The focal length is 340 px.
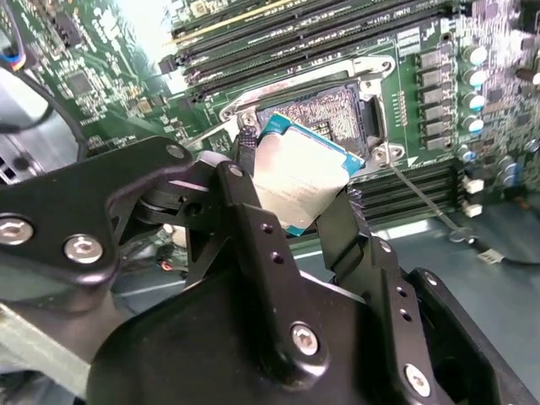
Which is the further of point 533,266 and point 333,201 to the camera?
point 533,266

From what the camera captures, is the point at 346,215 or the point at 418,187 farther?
the point at 418,187

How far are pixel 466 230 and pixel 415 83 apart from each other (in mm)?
108

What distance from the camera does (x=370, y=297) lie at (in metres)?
0.094

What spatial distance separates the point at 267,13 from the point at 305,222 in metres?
0.106

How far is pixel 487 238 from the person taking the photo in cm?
21.8

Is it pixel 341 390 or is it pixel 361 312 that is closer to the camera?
pixel 341 390

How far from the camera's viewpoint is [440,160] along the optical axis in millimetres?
217

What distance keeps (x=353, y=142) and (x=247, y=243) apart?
0.148 m

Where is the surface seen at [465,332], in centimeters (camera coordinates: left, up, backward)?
(-5.5, -3.7, -9.2)

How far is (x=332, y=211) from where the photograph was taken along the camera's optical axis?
15.2 cm

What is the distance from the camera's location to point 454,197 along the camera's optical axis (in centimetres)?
22.6

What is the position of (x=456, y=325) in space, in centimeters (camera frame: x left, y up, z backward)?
(-5.4, -3.6, -9.5)

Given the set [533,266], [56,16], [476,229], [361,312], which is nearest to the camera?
[361,312]

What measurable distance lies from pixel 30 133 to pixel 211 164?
182 mm

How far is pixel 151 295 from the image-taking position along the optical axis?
27.8 cm

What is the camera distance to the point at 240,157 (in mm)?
125

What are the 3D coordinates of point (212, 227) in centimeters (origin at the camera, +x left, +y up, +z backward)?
(1.8, -0.9, -11.0)

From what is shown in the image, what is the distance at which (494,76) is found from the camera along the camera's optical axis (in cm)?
18.5

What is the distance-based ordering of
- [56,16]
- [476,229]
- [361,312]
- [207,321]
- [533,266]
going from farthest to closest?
1. [476,229]
2. [533,266]
3. [56,16]
4. [361,312]
5. [207,321]

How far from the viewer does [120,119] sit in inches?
8.04

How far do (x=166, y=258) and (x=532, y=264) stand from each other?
23.9cm

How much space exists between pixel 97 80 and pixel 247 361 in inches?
7.43
